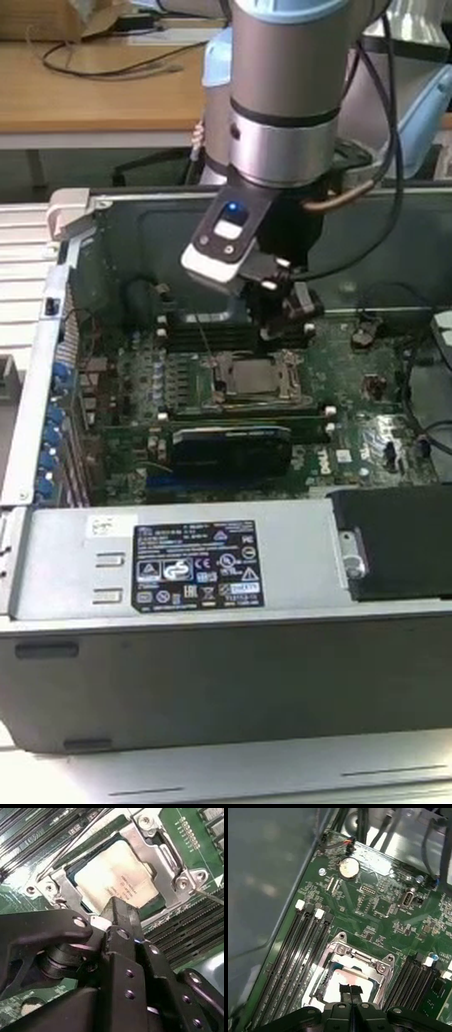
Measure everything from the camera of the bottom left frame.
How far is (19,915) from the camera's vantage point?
9.9 cm

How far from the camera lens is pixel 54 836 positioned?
0.172 metres

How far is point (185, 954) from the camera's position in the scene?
0.217m

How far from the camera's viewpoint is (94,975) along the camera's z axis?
110 mm

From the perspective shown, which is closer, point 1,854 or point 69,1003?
point 69,1003

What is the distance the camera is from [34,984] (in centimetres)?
10.6

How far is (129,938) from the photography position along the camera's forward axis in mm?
130

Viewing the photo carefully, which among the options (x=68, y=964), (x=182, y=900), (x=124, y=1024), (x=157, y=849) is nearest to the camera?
(x=124, y=1024)

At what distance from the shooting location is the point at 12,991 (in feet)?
0.318

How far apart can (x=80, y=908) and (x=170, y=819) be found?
0.077 metres

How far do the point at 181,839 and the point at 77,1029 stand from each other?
0.464ft

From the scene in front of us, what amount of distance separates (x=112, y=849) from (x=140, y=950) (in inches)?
2.71

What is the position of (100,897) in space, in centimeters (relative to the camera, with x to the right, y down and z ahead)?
(-0.8, -1.4, 18.5)

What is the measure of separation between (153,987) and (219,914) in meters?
0.115

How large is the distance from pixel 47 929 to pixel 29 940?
0.010 meters

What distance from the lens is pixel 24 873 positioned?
18.1 centimetres

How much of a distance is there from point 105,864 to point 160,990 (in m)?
0.094

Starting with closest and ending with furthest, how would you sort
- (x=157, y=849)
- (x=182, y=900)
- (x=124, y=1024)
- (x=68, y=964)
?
(x=124, y=1024) → (x=68, y=964) → (x=157, y=849) → (x=182, y=900)

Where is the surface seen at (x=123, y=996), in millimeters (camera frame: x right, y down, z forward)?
(3, 22, 83)

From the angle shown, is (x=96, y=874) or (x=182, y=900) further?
(x=182, y=900)

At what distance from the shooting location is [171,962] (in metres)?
0.219

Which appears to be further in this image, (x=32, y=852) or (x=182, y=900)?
(x=182, y=900)

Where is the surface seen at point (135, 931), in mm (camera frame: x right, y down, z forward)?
(12, 6, 146)
